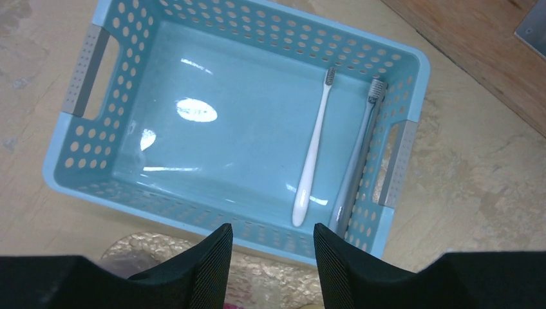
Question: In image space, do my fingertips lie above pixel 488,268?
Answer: yes

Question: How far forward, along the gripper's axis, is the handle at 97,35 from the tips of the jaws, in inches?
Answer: around 6.4 inches

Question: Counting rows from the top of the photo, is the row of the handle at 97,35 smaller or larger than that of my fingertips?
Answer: smaller

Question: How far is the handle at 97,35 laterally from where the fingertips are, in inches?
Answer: left 5.9 inches

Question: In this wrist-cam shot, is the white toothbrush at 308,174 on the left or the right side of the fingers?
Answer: right

